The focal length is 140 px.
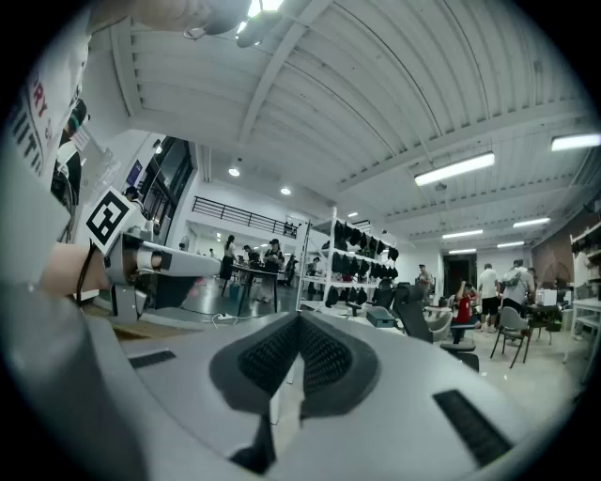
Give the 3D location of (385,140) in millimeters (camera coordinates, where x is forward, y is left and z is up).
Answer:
(1546, -1145, 1379)

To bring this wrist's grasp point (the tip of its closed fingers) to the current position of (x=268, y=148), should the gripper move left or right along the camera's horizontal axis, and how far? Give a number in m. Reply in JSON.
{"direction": "left", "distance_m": 0.555}

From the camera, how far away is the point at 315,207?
6.36 meters

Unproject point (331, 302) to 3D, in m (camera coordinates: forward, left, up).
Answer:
(1.525, -0.336, -0.714)

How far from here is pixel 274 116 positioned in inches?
58.19

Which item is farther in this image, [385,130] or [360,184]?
[360,184]

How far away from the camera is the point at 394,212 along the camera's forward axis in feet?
11.05

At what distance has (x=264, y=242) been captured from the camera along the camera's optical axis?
19.749 ft

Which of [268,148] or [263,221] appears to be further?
[263,221]

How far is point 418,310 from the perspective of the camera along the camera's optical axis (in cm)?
105.0

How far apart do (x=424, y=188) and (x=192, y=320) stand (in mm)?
4351

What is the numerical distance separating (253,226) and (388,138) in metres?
5.48

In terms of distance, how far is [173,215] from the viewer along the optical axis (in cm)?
414.0

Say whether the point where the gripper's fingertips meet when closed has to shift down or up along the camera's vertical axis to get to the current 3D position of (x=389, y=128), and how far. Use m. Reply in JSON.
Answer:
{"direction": "up", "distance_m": 1.488}

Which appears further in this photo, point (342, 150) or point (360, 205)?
point (360, 205)

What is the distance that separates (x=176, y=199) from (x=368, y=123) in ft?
20.24

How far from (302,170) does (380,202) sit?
2.04 meters

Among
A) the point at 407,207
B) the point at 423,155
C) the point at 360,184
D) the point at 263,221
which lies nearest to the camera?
the point at 423,155

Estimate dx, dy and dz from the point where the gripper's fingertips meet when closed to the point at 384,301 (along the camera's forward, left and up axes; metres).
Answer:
(1.511, -1.082, -0.751)

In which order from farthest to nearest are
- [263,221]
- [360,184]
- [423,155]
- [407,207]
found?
[263,221]
[407,207]
[360,184]
[423,155]

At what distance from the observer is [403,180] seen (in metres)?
2.20

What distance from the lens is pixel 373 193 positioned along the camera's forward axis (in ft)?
9.19

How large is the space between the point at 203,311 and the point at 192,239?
15.730ft

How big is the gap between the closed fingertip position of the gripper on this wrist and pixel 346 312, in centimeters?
197.5

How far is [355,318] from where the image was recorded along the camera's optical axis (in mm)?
1095

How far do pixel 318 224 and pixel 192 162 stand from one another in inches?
233.59

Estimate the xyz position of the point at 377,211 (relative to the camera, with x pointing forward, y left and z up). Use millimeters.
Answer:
(3528, -2014, 763)
